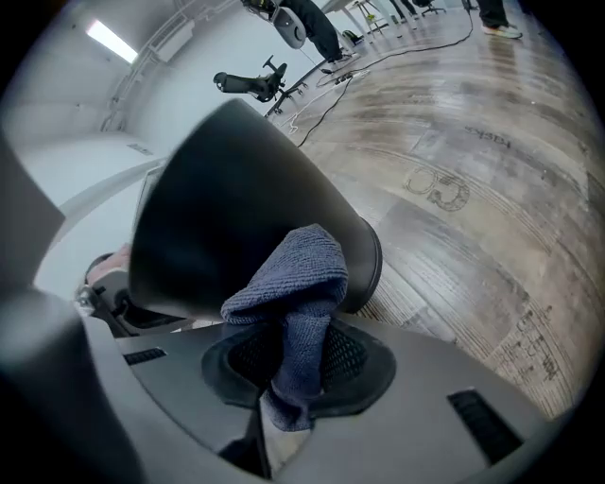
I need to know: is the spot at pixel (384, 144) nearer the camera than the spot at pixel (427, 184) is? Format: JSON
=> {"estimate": false}
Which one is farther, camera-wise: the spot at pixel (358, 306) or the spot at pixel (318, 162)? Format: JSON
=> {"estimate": "spot at pixel (318, 162)"}
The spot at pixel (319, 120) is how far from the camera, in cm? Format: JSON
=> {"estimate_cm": 58.2}
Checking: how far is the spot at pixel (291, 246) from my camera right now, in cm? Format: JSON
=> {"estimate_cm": 7.8}
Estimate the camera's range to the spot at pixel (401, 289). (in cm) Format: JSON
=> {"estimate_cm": 17.1}
